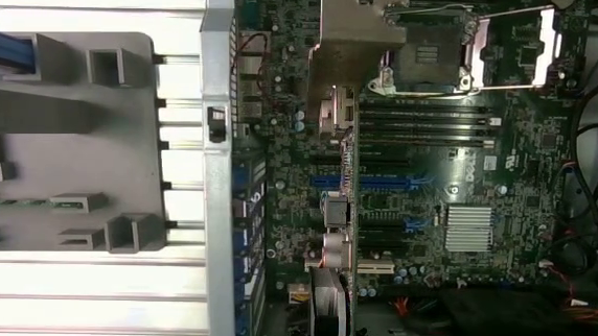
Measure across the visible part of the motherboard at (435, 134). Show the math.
Physical size ≈ 29.6 cm
Edges: (244, 134), (566, 134)
Size in the image = 566 − 244 = 322 px
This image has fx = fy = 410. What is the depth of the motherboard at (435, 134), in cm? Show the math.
Distance from the camera = focal length × physical size ÷ size in the image = 410 × 29.6 ÷ 322 = 37.7 cm
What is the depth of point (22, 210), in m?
0.398
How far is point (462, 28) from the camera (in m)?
0.357
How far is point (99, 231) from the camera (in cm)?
40.0
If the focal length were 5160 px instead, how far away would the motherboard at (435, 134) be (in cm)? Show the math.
Distance from the camera = focal length × physical size ÷ size in the image = 5160 × 29.6 ÷ 322 = 474.3 cm
